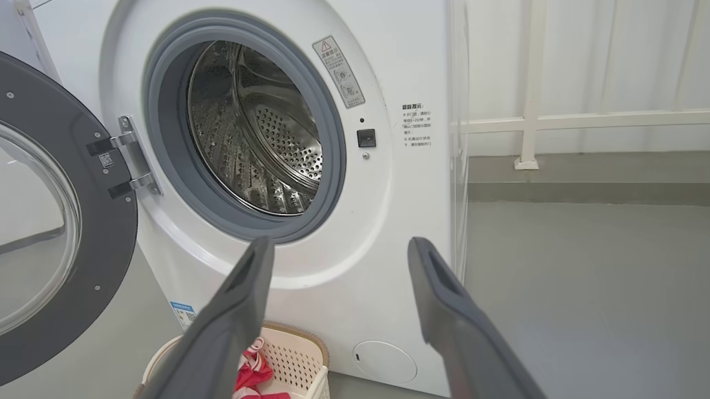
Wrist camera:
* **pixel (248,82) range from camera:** 701 millimeters
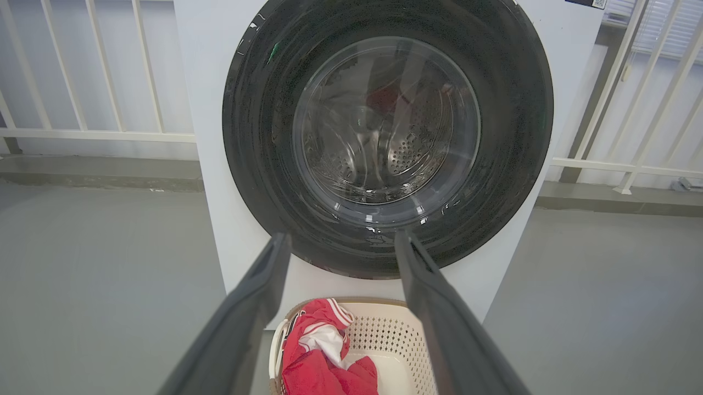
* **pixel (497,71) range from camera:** 353 millimeters
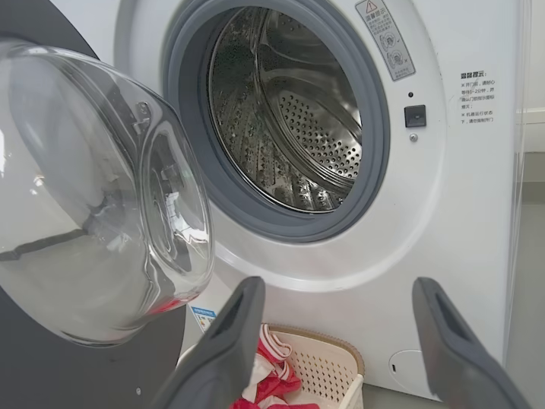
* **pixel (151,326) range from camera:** 378 millimeters
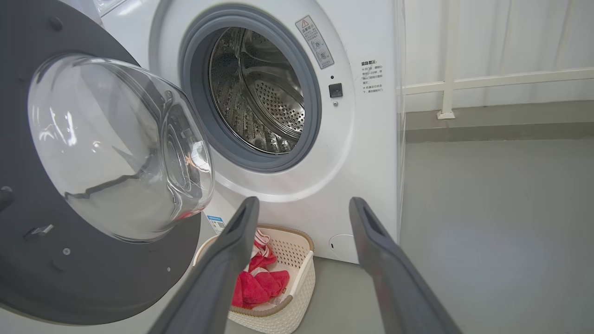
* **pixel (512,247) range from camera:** 507 millimeters
